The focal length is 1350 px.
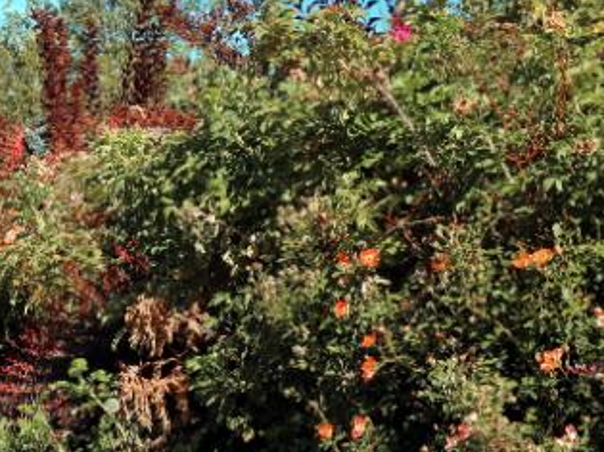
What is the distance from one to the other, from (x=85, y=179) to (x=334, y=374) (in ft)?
7.21

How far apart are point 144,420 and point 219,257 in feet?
2.55

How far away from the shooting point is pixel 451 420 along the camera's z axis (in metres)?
5.12

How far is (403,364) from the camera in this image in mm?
5240

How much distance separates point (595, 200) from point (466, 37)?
4.14ft

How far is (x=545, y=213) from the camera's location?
5.19 metres

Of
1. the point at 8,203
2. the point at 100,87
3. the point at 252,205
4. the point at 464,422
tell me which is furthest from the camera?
the point at 100,87

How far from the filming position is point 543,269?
4.98 meters

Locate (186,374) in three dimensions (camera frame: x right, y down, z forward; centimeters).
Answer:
(-51, 66, 599)

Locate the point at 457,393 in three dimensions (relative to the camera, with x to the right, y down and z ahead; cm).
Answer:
(55, 60, 495)

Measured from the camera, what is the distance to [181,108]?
6.34 m

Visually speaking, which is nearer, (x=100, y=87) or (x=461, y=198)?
(x=461, y=198)

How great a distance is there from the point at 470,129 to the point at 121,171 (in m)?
1.89

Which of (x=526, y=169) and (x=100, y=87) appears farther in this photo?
(x=100, y=87)

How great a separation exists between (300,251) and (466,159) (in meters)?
0.75

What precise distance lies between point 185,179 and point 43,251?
1.22 metres

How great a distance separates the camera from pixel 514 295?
5.05 meters

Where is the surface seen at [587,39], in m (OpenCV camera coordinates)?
(1.20, -0.79, 5.90)

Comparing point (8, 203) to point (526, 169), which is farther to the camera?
point (8, 203)

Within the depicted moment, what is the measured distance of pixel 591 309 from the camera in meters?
5.02

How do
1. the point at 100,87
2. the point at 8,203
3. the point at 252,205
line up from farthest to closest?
the point at 100,87, the point at 8,203, the point at 252,205

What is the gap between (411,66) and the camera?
5771mm

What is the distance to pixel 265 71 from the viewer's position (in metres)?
6.39
